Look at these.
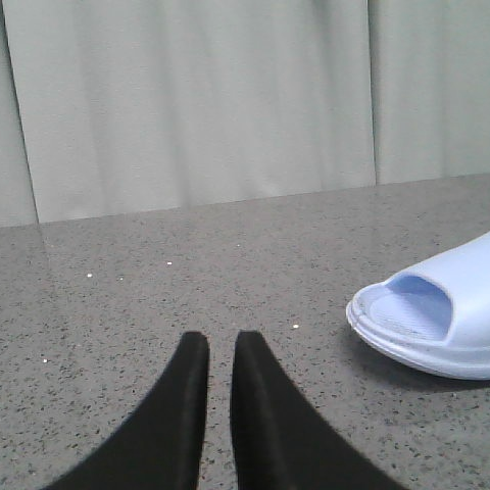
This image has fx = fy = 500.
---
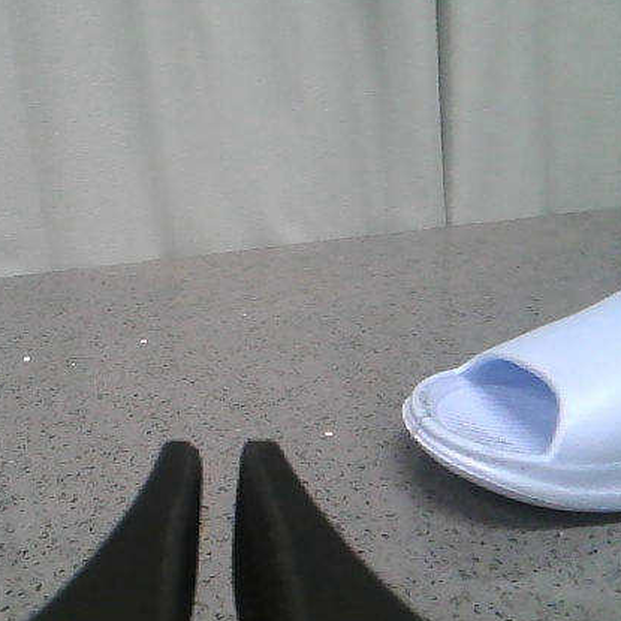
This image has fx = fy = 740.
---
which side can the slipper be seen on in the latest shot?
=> right
